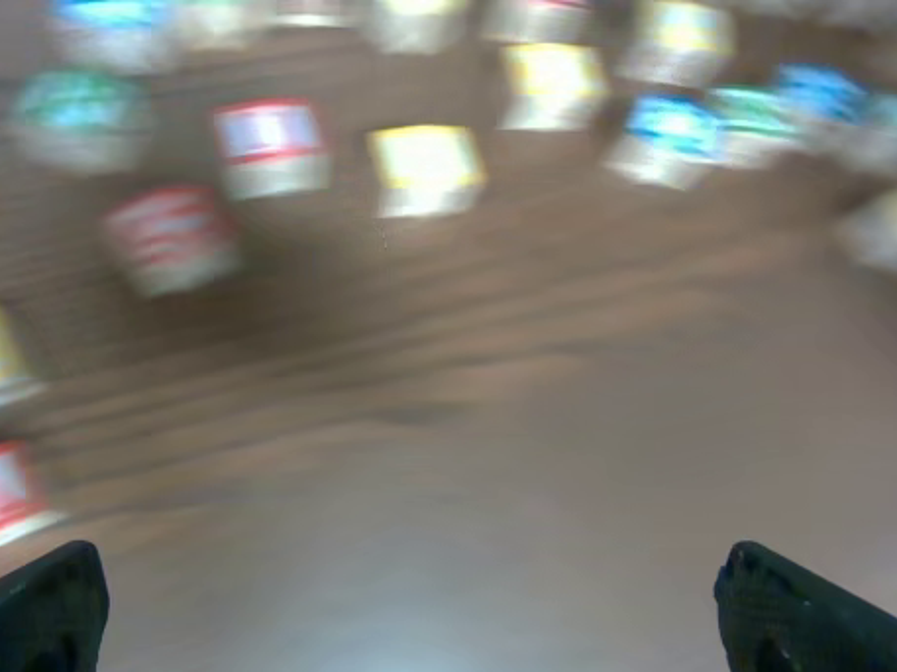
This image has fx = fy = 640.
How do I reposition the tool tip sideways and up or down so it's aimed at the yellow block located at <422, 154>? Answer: Centering the claw on the yellow block located at <422, 154> means moving it 0.8 centimeters right and 2.6 centimeters up.
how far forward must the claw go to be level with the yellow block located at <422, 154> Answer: The approach-axis offset between the TCP and the yellow block located at <422, 154> is 23.1 centimeters.
